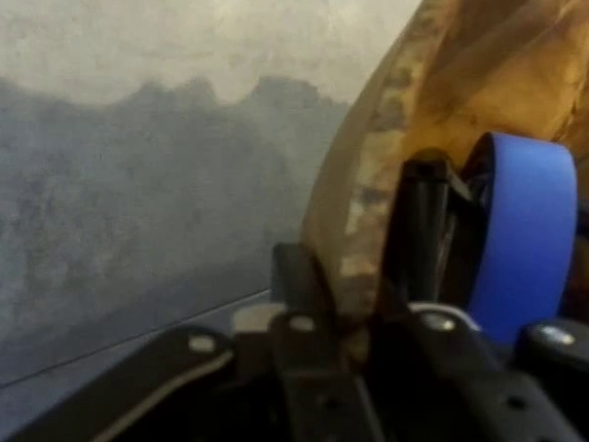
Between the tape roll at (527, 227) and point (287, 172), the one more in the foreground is the tape roll at (527, 227).
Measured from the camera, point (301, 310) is 13cm away.
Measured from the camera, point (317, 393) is 10cm away.
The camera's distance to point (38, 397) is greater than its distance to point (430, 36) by 6cm.
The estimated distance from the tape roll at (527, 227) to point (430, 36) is 8cm.
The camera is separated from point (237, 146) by 30cm.
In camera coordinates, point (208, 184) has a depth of 29cm.
